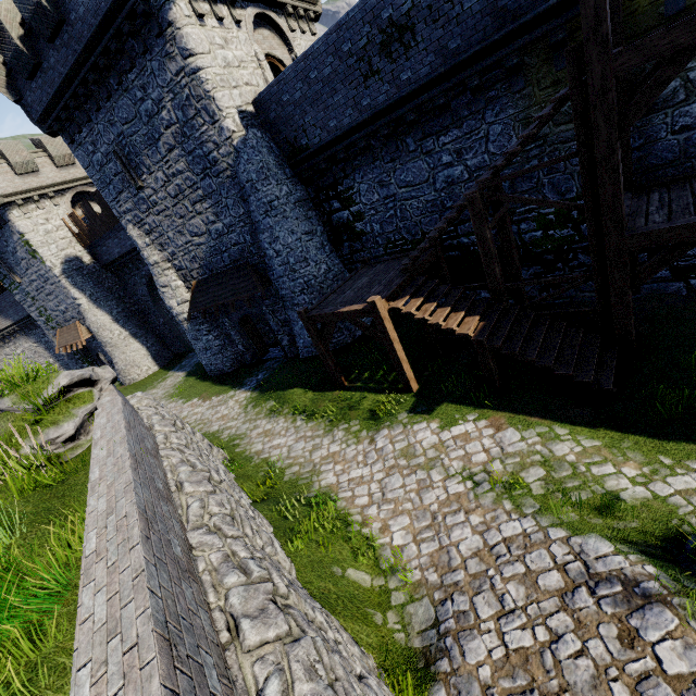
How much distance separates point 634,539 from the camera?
16.6 feet

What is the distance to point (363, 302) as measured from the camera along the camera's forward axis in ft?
32.8

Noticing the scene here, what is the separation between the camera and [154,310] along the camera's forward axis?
27.6 m

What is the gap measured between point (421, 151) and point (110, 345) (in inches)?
1024

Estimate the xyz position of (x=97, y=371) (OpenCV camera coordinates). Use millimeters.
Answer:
(-5808, 542, 8062)

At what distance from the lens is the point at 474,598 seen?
5219mm

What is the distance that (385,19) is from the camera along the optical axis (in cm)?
955

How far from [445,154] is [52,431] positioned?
12.6 metres

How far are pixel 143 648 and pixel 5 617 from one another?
6.87 ft

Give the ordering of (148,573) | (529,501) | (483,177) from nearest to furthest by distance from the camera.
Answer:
(148,573) < (529,501) < (483,177)

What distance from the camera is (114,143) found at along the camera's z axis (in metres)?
15.3

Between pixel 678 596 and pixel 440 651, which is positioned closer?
pixel 678 596

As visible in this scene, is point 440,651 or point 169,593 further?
point 440,651

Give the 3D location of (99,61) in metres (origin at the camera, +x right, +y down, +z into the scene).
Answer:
(-9.27, -10.69, 12.98)

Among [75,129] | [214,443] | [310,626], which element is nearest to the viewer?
[310,626]

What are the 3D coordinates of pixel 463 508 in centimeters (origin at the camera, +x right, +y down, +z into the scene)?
(222, 308, 668)

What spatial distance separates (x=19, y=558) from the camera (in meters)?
3.70

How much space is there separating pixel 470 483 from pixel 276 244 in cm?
1126

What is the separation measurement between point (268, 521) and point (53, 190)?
96.1ft

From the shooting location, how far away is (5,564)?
132 inches

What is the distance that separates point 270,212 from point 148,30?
6931 millimetres

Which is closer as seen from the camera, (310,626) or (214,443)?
(310,626)

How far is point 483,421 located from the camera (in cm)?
830
